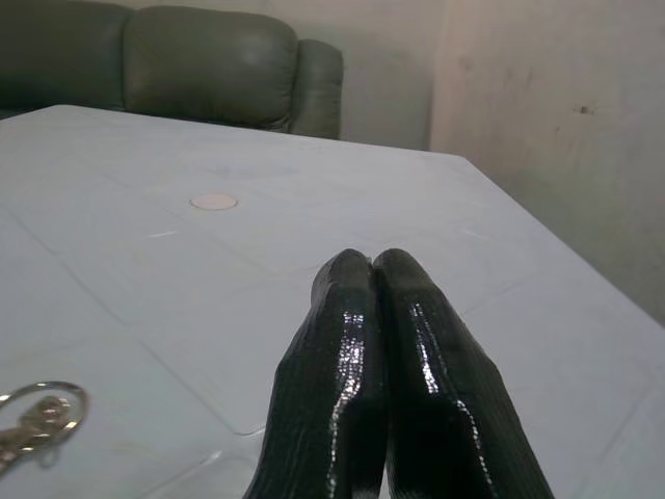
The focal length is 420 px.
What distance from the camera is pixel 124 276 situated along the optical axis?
0.304 metres

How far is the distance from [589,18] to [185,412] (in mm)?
923

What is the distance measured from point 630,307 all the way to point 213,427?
1.122 ft

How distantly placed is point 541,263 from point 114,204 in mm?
423

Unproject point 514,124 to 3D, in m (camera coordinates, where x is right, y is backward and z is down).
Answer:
(0.400, -0.915, -0.264)

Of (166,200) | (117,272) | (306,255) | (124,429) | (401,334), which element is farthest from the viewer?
(166,200)

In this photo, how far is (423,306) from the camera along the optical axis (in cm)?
7.1

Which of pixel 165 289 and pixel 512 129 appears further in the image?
pixel 512 129

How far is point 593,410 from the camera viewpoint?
0.236 metres

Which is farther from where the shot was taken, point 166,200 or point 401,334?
point 166,200

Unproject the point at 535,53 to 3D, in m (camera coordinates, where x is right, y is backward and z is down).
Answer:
(0.422, -0.863, -0.396)

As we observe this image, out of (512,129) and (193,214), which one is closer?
(193,214)

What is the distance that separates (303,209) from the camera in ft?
1.500

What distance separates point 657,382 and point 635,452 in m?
0.077

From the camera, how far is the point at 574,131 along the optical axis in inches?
30.11

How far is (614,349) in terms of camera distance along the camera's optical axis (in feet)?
0.957

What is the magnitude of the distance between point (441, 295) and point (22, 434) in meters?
0.203

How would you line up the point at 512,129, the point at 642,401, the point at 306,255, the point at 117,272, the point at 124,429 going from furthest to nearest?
the point at 512,129 > the point at 306,255 > the point at 117,272 > the point at 642,401 > the point at 124,429

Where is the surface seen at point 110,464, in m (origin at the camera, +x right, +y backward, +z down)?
(-0.094, -0.177, 0.093)

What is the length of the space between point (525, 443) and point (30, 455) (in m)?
0.203

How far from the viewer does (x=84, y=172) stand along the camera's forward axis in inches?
19.09

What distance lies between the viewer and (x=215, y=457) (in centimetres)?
18.5

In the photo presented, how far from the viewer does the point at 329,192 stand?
517 mm
